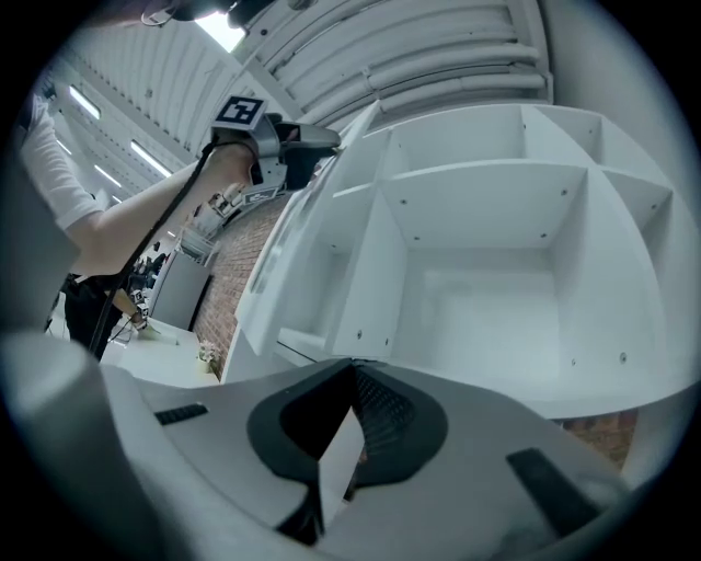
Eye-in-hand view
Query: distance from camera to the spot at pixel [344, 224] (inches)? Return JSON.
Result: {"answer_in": 17.4}
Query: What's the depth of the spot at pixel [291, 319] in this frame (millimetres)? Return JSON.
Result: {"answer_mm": 483}
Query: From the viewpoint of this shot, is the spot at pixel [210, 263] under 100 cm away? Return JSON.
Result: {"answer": false}
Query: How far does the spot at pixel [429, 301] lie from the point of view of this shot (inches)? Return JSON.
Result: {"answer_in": 15.3}
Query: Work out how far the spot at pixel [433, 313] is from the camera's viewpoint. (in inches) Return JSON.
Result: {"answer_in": 14.7}
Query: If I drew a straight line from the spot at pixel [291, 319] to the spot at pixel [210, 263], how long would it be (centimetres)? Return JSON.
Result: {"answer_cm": 260.0}
